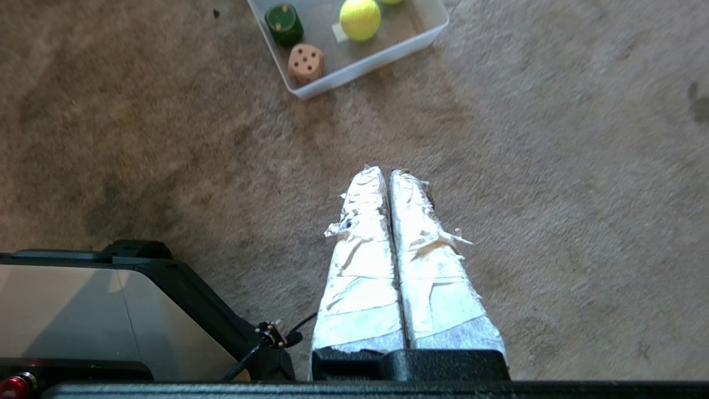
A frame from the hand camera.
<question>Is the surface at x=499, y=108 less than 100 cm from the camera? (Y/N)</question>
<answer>Y.</answer>
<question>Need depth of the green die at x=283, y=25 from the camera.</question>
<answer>Approximately 55.3 cm.</answer>
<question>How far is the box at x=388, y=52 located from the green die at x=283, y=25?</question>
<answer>Approximately 16.9 cm.</answer>
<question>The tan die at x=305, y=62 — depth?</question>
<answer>Approximately 55.4 cm.</answer>
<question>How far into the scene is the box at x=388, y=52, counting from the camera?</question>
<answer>Approximately 54.7 cm.</answer>
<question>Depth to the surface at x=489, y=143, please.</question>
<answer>Approximately 60.2 cm.</answer>
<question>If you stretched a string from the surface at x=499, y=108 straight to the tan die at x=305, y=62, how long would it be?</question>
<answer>Approximately 33.2 cm.</answer>
